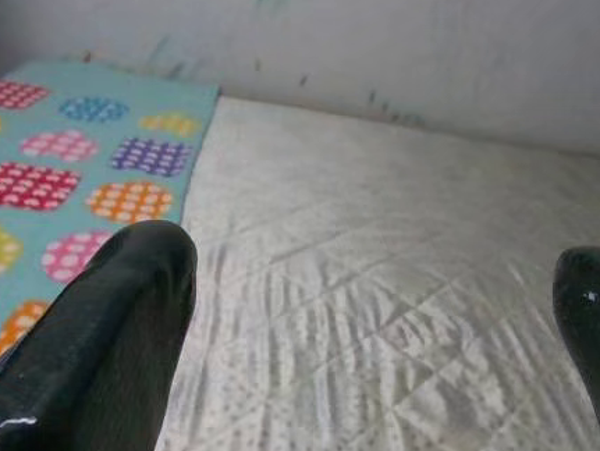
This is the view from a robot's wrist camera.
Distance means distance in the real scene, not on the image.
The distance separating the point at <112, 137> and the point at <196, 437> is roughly 685 millimeters.
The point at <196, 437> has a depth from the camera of 551 millimeters.
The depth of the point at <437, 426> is 604 millimeters.
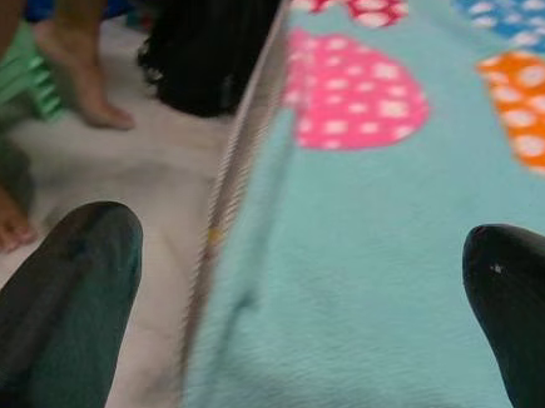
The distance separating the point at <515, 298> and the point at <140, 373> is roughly 634 millimeters.
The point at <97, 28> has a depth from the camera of 896 millimeters.
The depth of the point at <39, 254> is 76 millimeters.
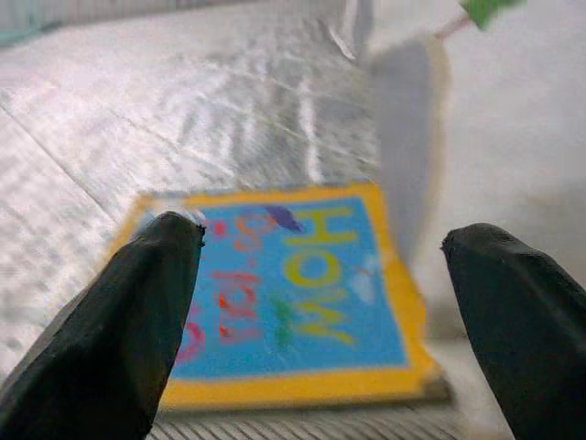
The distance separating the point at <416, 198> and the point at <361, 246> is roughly 64 millimeters.
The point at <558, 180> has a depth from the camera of 122 millimeters.
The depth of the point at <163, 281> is 73 millimeters.
